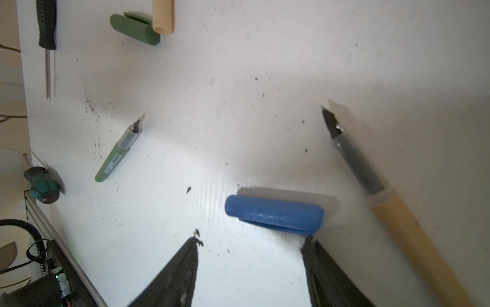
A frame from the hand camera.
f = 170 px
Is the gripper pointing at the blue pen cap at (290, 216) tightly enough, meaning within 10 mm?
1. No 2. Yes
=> 1
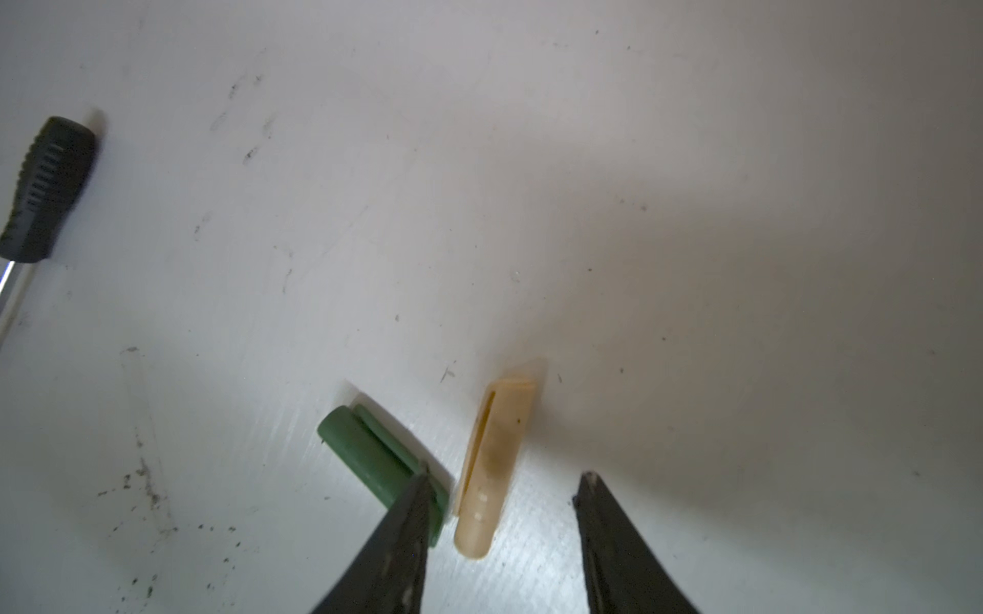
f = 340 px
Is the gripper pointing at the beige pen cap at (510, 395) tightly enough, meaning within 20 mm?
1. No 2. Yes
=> 2
